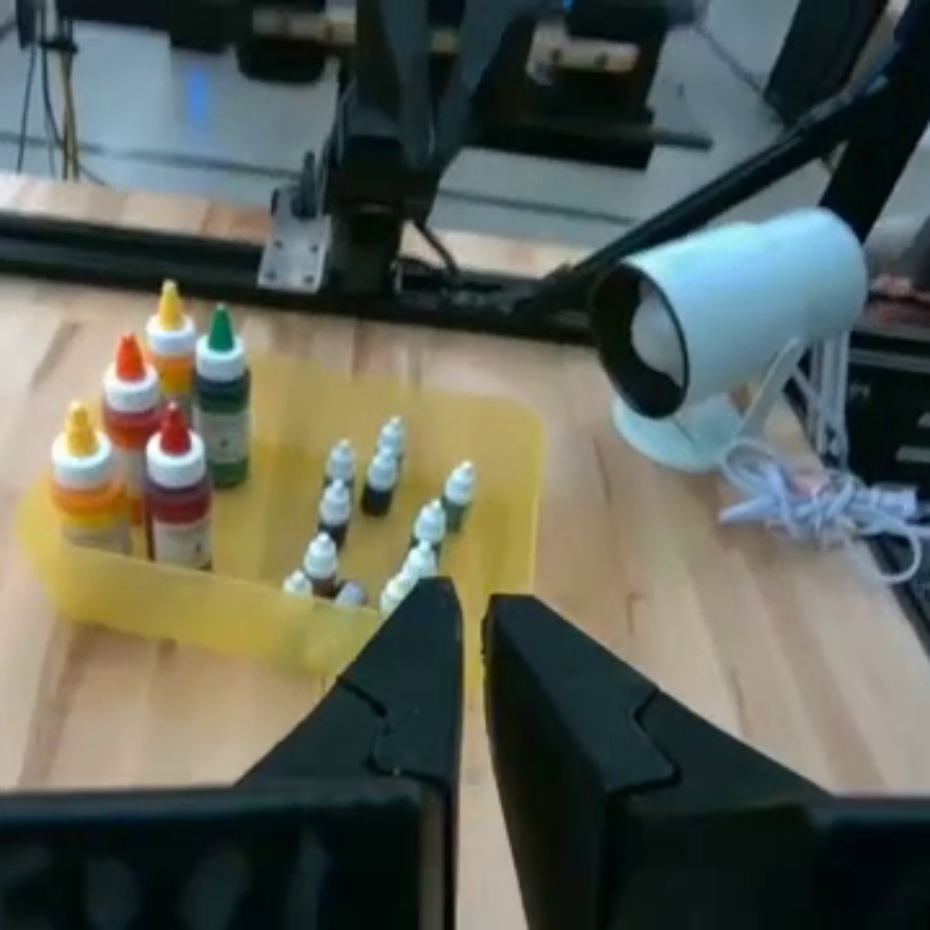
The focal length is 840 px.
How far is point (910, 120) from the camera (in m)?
0.58
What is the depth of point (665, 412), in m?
0.55
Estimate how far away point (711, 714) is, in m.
0.45
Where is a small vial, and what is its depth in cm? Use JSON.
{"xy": [458, 489], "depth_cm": 50.4}
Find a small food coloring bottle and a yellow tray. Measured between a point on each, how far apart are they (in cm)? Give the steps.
Small food coloring bottle: at (176, 466), depth ≈ 39.7 cm
Yellow tray: at (223, 610), depth ≈ 40.5 cm
Gap across the image ≈ 7.3 cm
Depth gap = 40.5 − 39.7 = 0.8 cm
Distance = √(gap across the image² + depth gap²) = √(7.3² + 0.8²) = 7.3 cm
